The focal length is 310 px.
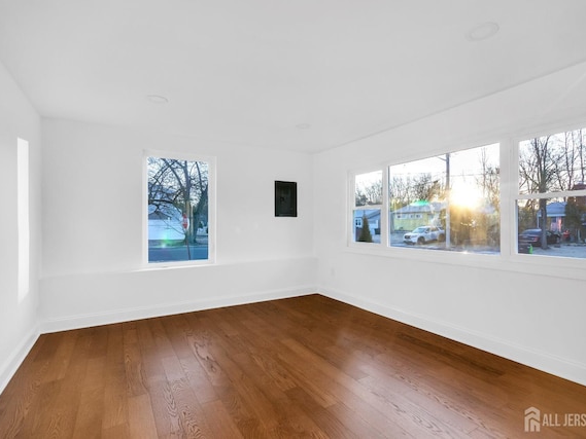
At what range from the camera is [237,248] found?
4870 millimetres

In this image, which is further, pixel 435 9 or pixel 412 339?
pixel 412 339

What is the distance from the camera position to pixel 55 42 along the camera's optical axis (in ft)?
7.01

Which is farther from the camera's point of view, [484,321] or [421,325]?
[421,325]

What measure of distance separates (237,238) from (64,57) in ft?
9.99

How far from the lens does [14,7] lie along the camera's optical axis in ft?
5.87

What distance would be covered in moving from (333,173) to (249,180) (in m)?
1.36

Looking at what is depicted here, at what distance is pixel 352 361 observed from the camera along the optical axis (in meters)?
2.78

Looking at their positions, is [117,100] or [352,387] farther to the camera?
[117,100]

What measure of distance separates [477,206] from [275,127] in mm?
2514

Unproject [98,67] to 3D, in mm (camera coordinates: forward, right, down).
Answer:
(2460, -1499, -1178)

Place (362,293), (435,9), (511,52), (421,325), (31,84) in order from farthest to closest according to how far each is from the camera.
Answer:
(362,293)
(421,325)
(31,84)
(511,52)
(435,9)

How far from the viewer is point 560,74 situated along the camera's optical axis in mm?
2420

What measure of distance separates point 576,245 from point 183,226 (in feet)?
14.5

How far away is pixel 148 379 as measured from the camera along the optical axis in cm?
251

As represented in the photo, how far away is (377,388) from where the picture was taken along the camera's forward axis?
2.33m

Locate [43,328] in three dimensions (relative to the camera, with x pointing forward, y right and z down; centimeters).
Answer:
(359, -279, 122)

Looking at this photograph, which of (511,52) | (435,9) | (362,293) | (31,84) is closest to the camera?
(435,9)

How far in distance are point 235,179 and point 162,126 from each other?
4.16 ft

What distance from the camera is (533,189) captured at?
2684mm

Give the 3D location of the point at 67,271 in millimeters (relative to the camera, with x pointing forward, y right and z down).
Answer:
(3806, -2680, 625)

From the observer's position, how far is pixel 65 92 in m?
2.96

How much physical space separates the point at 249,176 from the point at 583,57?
3.98m
